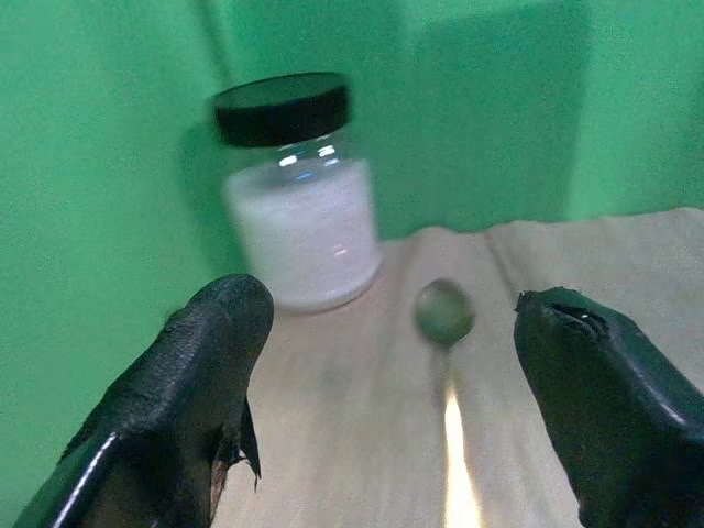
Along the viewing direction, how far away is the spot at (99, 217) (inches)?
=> 9.6 in, roughly.
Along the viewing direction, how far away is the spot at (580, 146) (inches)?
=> 14.2 in, roughly.
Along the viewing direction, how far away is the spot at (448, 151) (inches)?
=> 14.6 in, roughly.
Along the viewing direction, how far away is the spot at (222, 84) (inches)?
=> 13.8 in, roughly.
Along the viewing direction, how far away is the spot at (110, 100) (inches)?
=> 10.1 in, roughly.
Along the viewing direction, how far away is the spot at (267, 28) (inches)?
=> 13.2 in, roughly.
